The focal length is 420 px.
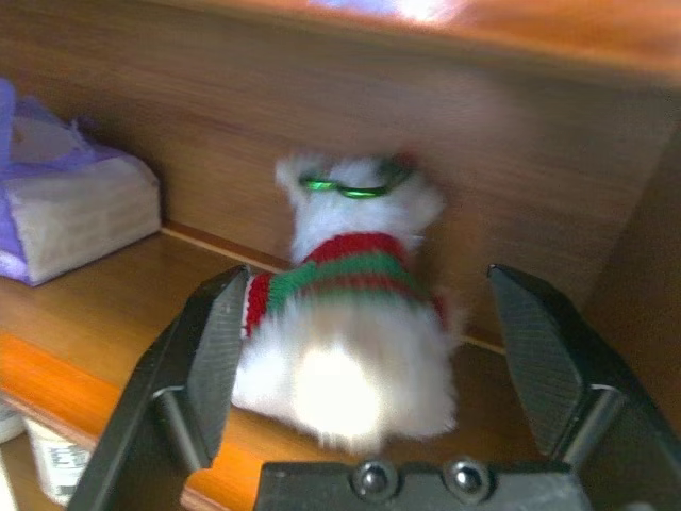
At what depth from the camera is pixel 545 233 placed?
239 millimetres

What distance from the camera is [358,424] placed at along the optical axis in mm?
134

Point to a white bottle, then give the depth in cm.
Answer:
(60,464), 29.1 cm

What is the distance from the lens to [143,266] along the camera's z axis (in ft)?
0.976

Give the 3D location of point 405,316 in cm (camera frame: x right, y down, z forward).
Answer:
(2.4, 2.0, 14.1)

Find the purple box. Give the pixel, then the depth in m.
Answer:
[64, 213], 0.262 m

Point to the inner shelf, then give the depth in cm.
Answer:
[96, 351], 21.1 cm

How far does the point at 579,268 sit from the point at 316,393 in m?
0.183

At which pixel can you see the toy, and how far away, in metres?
[347, 335], 0.133 metres

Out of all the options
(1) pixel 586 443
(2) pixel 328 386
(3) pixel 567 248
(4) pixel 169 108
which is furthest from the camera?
(4) pixel 169 108

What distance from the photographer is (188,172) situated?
329 mm

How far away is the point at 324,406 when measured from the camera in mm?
136

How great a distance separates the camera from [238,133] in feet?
0.972

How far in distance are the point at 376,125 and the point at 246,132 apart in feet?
0.320

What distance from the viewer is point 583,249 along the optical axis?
0.236m

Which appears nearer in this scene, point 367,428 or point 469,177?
point 367,428

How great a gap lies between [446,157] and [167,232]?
0.231m

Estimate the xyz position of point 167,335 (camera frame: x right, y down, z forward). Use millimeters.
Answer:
(-32, 16, 81)

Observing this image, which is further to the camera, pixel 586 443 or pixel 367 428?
pixel 367 428

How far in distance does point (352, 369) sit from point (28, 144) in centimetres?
27.7

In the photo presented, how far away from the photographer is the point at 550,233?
0.782ft
